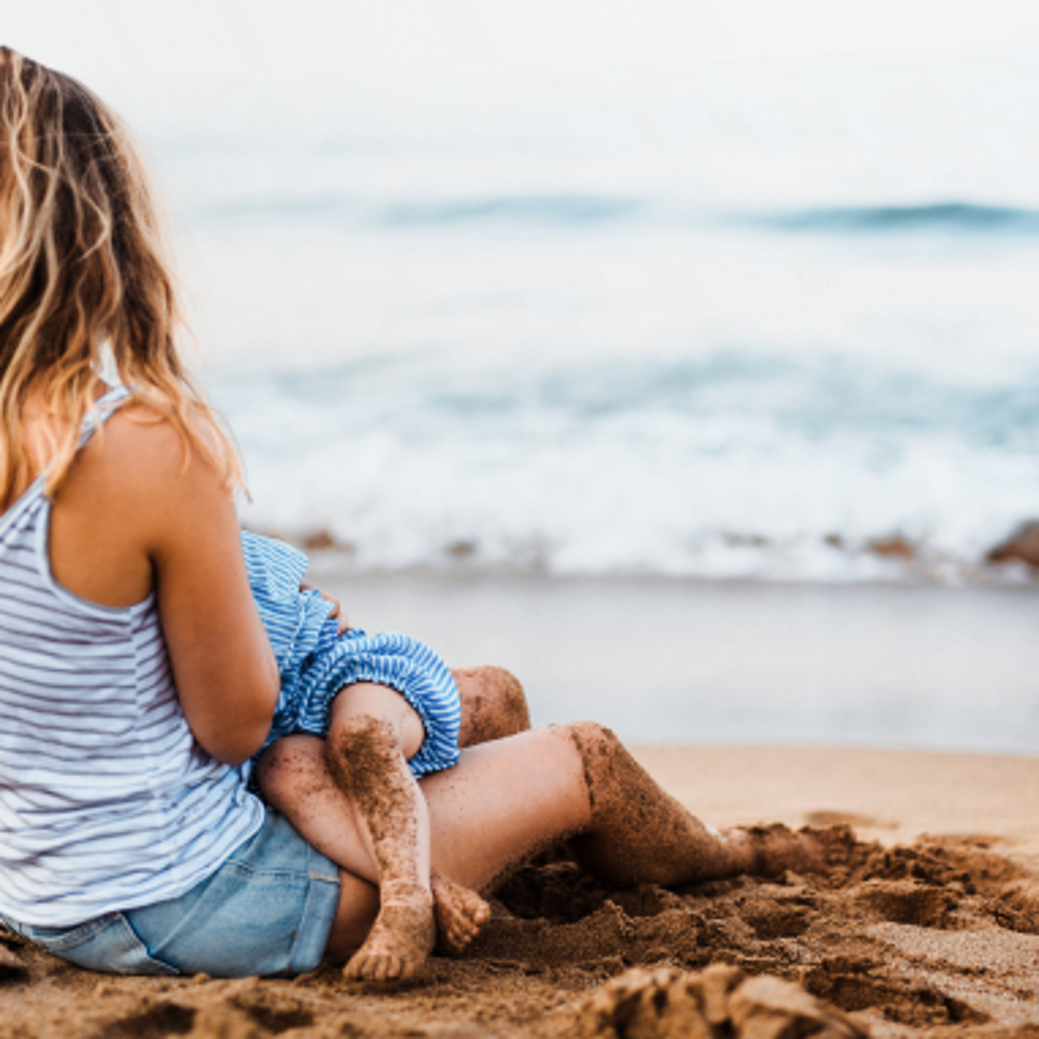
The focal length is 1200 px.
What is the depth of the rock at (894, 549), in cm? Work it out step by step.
Edges: (865, 542), (917, 550)
Actual size ~ 28.4 cm
Size in pixels = sqrt((917 - 865)**2 + (550 - 542)**2) = 53 px
Distance from the camera = focal length * actual size / size in pixels = 1200 * 28.4 / 53 = 643.0 cm
